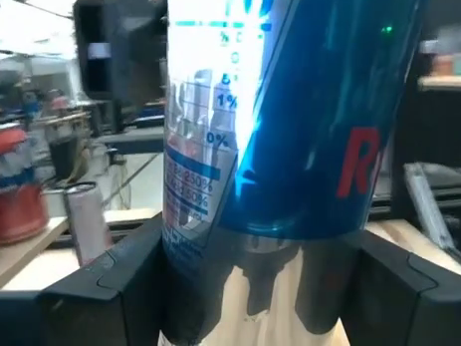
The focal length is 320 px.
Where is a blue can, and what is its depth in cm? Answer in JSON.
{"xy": [291, 55], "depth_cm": 5.7}
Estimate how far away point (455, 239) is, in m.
0.629
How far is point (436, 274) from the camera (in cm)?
6.4
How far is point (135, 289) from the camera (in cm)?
6.5
